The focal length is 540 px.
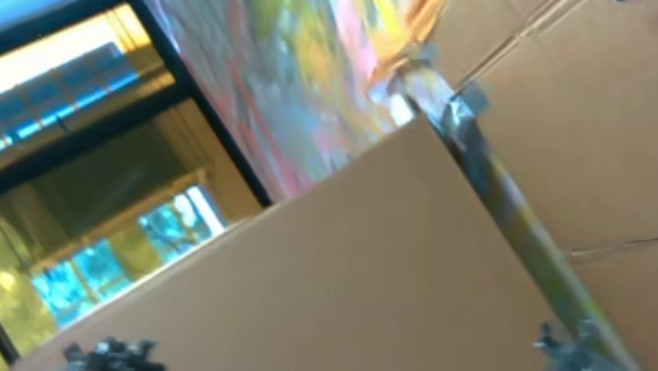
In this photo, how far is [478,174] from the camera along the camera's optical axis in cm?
86.3

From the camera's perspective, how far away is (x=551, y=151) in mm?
724

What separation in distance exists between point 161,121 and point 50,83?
1.709 feet

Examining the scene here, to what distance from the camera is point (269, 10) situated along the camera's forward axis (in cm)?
133.3

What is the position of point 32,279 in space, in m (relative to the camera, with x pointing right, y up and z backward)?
(-1.288, -0.407, -2.404)

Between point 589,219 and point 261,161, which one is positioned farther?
point 261,161

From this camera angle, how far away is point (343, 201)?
764 millimetres

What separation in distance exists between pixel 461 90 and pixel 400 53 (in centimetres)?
12.6

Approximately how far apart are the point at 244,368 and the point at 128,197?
2033mm

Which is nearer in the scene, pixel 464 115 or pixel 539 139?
pixel 539 139

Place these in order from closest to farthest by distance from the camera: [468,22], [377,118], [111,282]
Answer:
[468,22], [377,118], [111,282]

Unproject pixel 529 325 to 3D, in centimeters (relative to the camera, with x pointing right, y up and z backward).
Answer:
(29.6, -20.6, -78.2)

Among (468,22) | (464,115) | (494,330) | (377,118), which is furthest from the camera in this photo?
(377,118)

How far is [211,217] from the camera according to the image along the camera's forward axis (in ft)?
8.614

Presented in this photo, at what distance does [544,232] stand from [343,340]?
36.4 cm

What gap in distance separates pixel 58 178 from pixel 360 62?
1.954 metres

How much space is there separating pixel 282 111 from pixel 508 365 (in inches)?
42.83

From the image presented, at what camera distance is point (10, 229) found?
95.02 inches

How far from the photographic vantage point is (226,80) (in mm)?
2073

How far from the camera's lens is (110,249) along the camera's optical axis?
2.507 metres

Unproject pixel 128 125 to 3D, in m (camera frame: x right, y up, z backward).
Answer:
(-0.945, 0.288, -2.587)

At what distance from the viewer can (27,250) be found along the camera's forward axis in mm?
2417

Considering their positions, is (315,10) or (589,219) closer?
(589,219)
